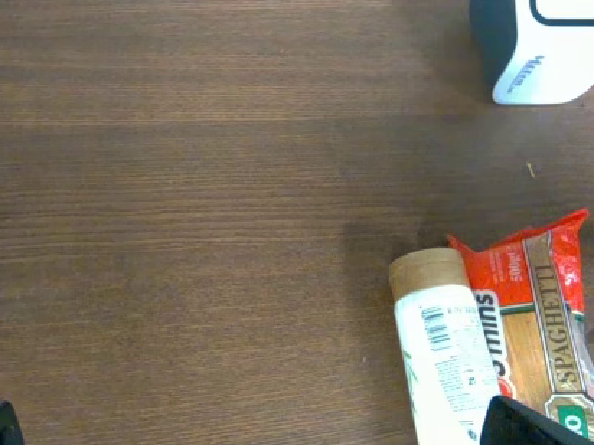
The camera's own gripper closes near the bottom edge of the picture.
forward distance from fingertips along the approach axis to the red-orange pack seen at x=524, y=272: 7 in
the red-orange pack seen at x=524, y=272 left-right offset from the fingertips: 7 in to the right
